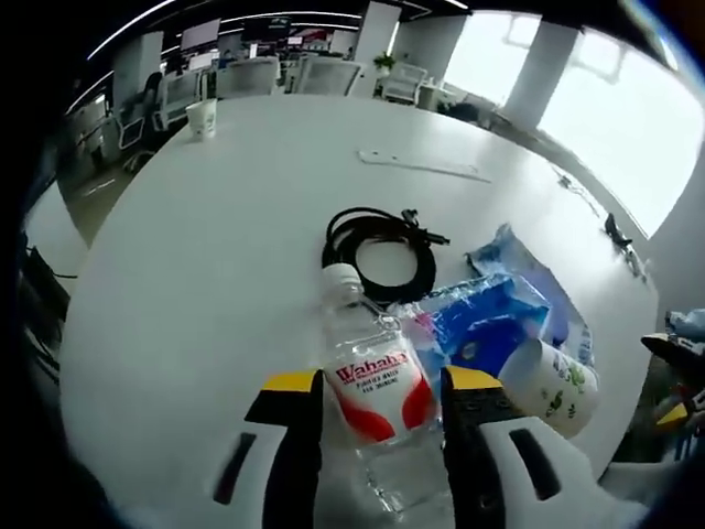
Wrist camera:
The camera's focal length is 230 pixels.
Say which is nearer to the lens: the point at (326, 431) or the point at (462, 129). point at (326, 431)
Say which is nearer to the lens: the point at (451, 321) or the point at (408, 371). point at (408, 371)
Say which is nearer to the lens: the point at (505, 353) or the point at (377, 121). point at (505, 353)
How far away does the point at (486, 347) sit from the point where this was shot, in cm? 16.9
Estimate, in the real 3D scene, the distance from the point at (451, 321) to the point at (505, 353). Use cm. 6.2
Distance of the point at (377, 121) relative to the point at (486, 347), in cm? 57.8
